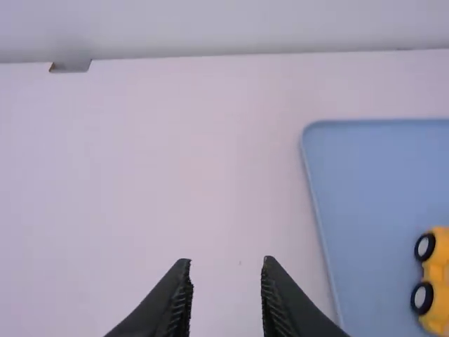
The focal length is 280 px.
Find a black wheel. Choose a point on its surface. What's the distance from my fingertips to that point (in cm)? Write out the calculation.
Where the fingertips would meet: pixel (227, 272), depth ≈ 9.5 cm
Black wheel: pixel (424, 247), depth ≈ 25.5 cm
Forward = object depth - fingertip depth = 25.5 - 9.5 = 16.0 cm
Right of the fingertips ≈ 18.6 cm
Down from the fingertips ≈ 3.6 cm
Total distance = √(forward² + right² + down²) = √(16.0² + 18.6² + 3.6²) = 24.8 cm
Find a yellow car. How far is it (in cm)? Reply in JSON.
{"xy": [429, 301], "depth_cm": 22.3}
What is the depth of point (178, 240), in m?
0.28
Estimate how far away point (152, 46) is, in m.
0.47
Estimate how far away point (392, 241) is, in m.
0.28
